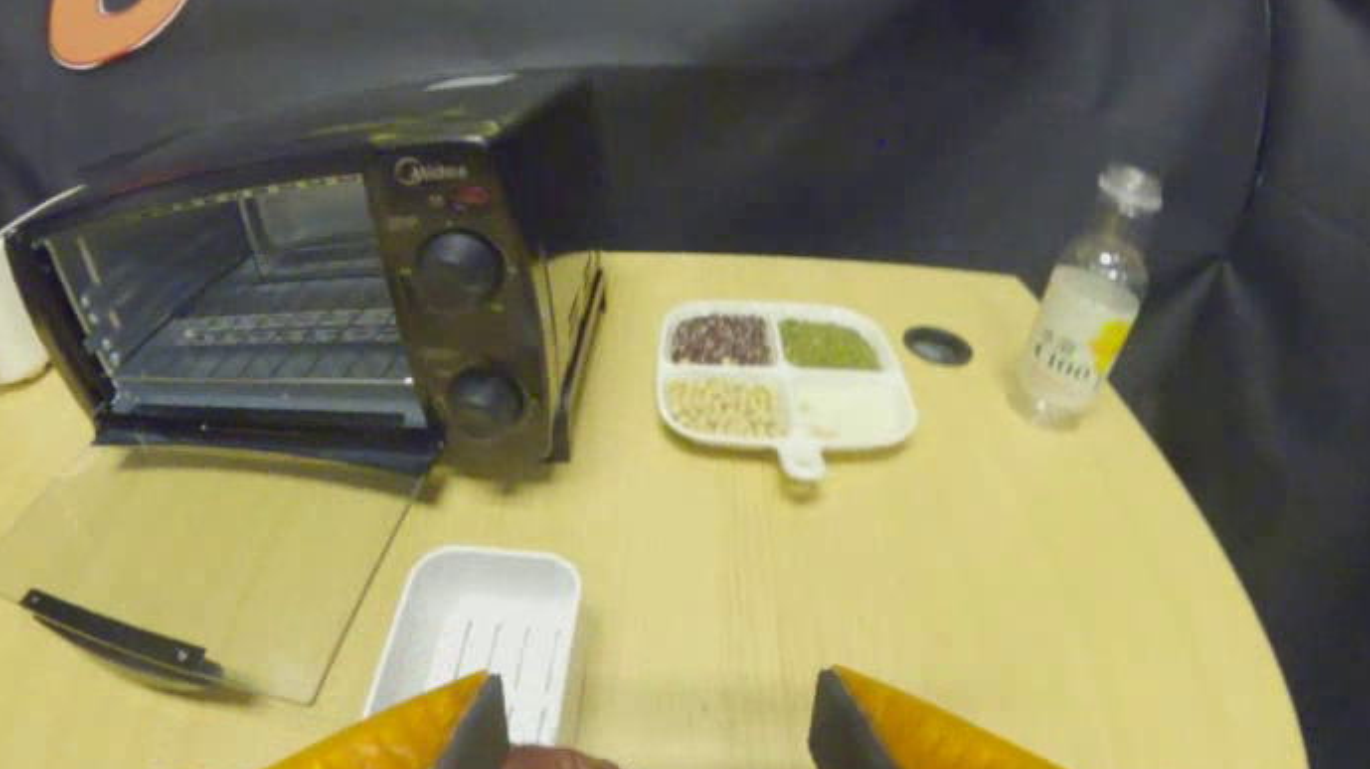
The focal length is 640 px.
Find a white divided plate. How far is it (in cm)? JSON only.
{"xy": [861, 408], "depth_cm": 37.1}
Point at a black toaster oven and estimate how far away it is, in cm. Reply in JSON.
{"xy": [333, 307], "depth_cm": 40.6}
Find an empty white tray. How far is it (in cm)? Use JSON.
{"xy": [480, 634], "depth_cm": 25.3}
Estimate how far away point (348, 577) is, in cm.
28.2
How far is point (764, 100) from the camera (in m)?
0.536
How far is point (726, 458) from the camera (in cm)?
35.9
